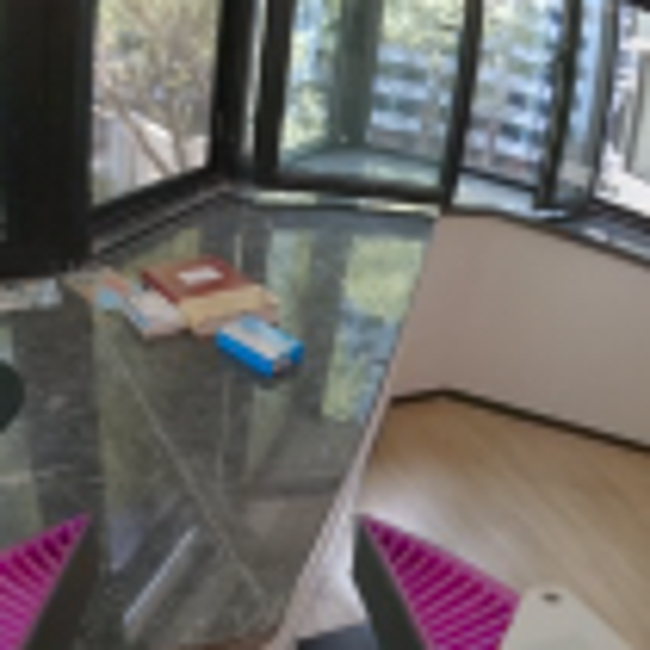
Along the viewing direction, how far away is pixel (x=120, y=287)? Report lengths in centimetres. 87 cm
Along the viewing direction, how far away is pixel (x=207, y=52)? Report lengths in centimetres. 127 cm
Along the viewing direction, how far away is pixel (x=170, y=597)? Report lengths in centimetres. 40 cm
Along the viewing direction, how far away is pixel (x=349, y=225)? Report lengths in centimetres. 139 cm
